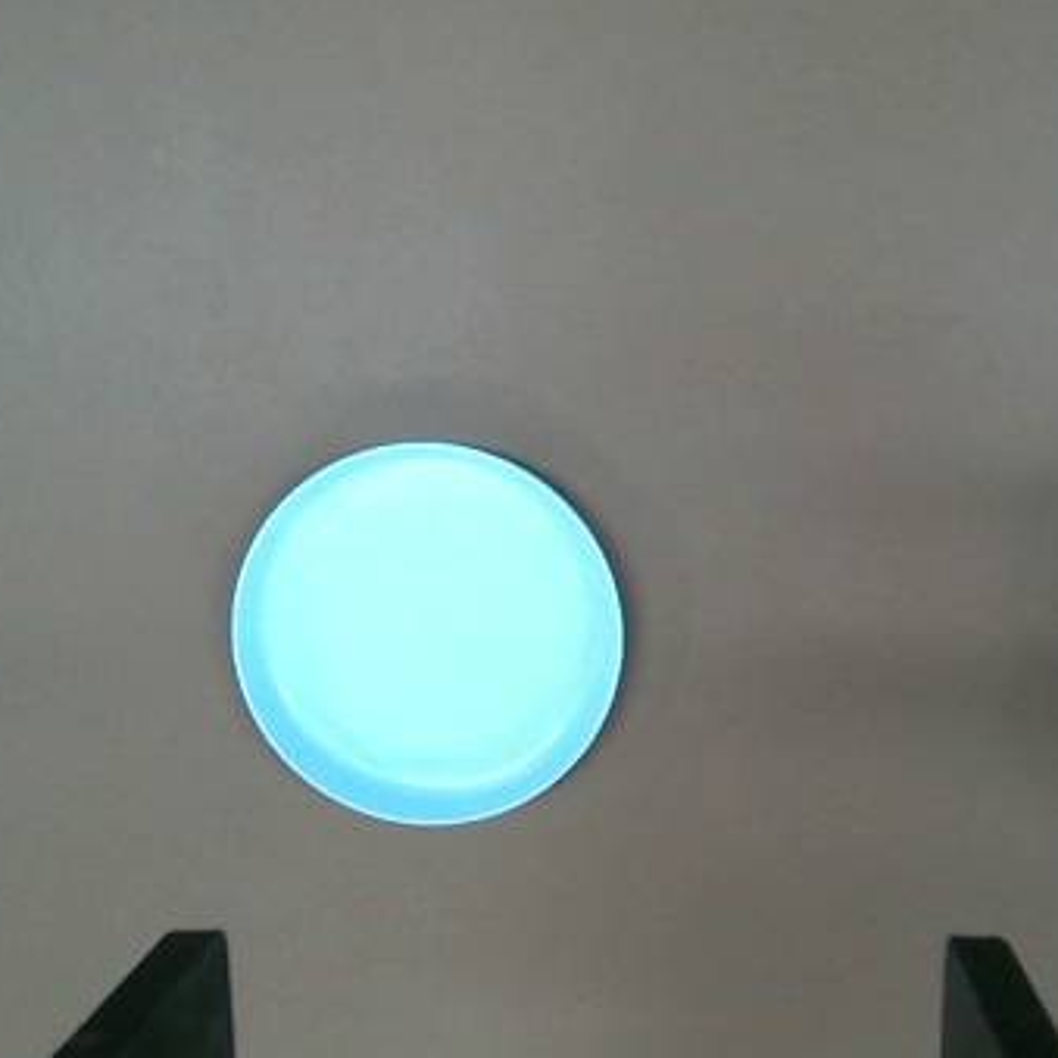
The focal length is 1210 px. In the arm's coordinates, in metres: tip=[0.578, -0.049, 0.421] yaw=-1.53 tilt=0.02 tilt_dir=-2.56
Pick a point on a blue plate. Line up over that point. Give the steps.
Blue plate: at (426, 619)
Going straight down, the gripper lands at: (632, 581)
Error right in the picture ≈ -0.100 m
Error up in the picture ≈ -0.015 m
Picture right, in the arm's axes = (cos(yaw), sin(yaw)) = (cos(-1.53), sin(-1.53)) = (0.041, -0.999)
Picture up, in the arm's axes = (-sin(yaw), cos(yaw)) = (0.999, 0.041)
Move = error right · picture right + error up · picture up = -0.100 · (0.041, -0.999) + (-0.015) · (0.999, 0.041) = (-0.019, 0.099) m
Target = tip + move = (0.578, -0.049) + (-0.019, 0.099) = (0.559, 0.050) m
Length of the move = √((-0.019)² + 0.099²) = 0.101 m
Lined up before moving (within 0.02 m)? 0.101 ≥ 0.02, so no
